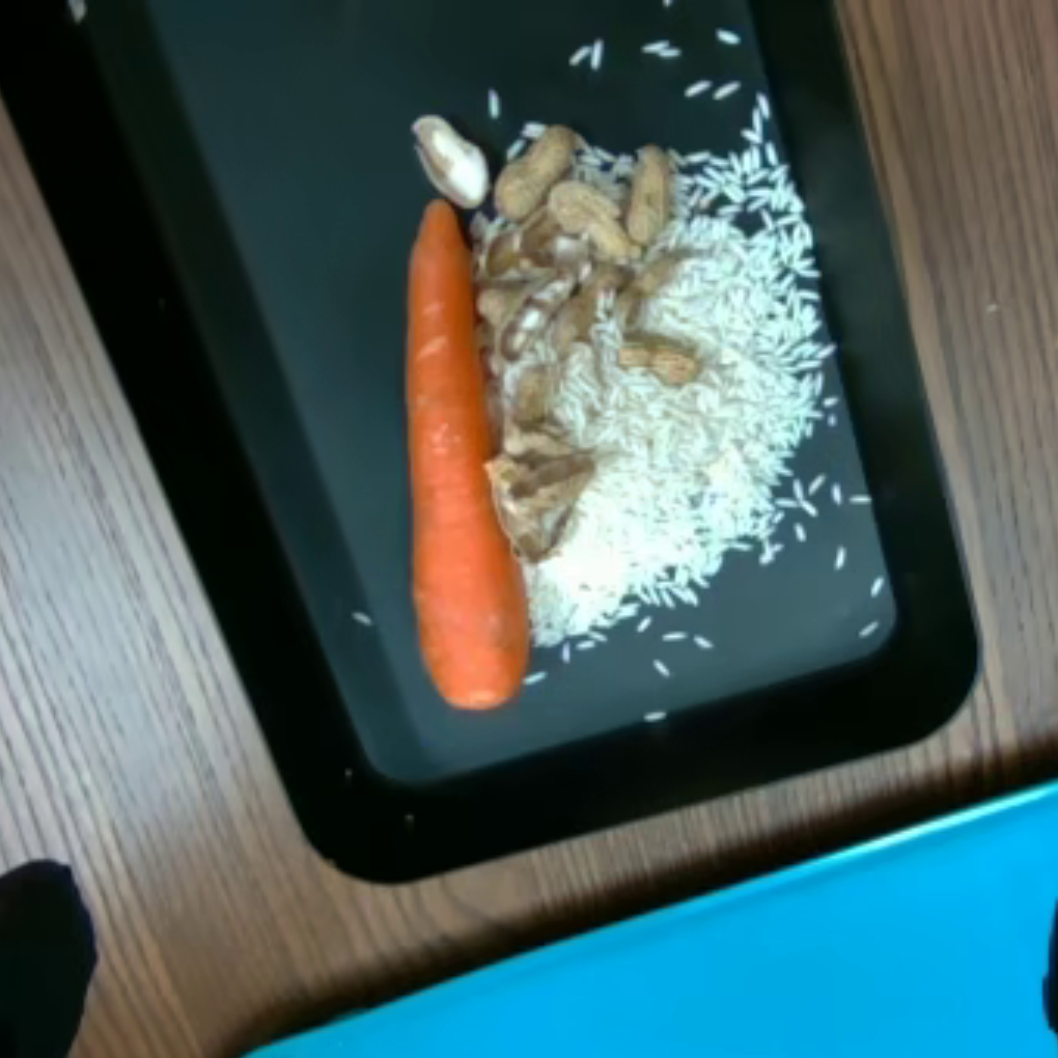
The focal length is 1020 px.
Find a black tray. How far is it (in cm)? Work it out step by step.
Location: (213, 113)
Edge pixels: (152, 451), (888, 252)
Span in pixels = sqrt((888 - 152)^2 + (451 - 252)^2) = 762 px
True span: about 19.3 cm
Depth = focal length * true span / span in pixels = 1020 * 19.3 / 762 = 25.8 cm
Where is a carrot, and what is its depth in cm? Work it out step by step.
Location: (468, 589)
Edge pixels: (427, 211), (482, 709)
Span in pixels = sqrt((482 - 427)^2 + (709 - 211)^2) = 501 px
True span: about 13.2 cm
Depth = focal length * true span / span in pixels = 1020 * 13.2 / 501 = 26.9 cm
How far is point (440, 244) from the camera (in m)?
0.262
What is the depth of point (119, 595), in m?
0.301
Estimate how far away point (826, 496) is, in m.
0.289
